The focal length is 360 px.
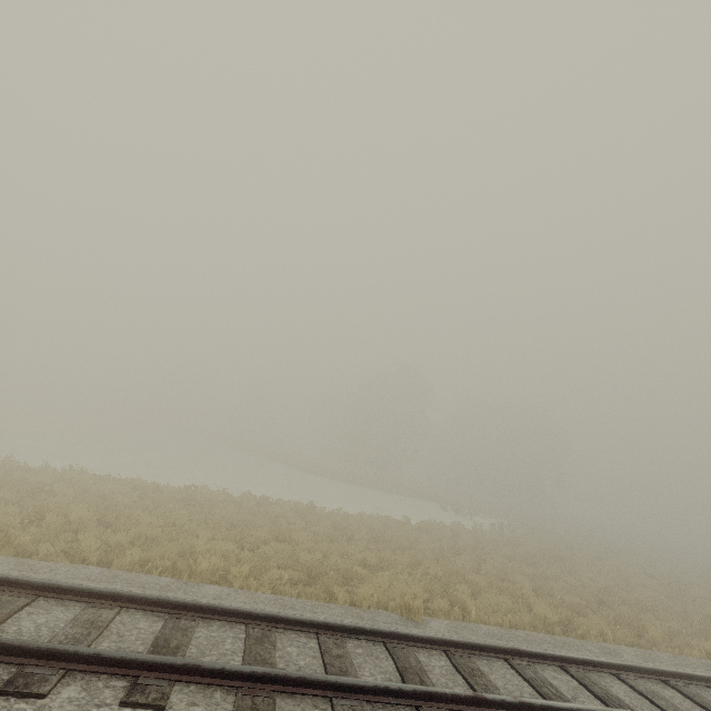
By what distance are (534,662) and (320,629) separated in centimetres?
424

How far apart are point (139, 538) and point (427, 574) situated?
9.17 m

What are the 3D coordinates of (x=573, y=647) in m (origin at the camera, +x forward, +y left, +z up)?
(8.45, -5.19, -6.93)

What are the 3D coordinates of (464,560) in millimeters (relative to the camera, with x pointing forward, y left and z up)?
(15227, -4687, -8779)

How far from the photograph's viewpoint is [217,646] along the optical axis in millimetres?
5285

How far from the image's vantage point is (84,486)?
45.9 ft

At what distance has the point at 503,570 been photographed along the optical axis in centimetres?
1412

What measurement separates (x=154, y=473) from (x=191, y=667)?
2217cm

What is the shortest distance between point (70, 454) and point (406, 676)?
87.7 feet

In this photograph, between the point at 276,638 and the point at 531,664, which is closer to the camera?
the point at 276,638

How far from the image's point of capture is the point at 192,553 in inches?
381

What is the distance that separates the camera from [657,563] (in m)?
26.5

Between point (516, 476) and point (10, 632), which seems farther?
point (516, 476)

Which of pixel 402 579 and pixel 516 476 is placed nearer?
pixel 402 579

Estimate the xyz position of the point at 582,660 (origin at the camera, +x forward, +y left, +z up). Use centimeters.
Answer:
(705, -451, -605)

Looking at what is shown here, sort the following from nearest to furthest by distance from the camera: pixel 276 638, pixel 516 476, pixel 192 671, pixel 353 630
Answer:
pixel 192 671 < pixel 276 638 < pixel 353 630 < pixel 516 476

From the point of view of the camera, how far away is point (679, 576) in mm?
23406

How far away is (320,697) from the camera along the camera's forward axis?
4.71m

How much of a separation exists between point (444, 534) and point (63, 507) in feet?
55.4

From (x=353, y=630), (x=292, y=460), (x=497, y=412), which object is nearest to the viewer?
(x=353, y=630)
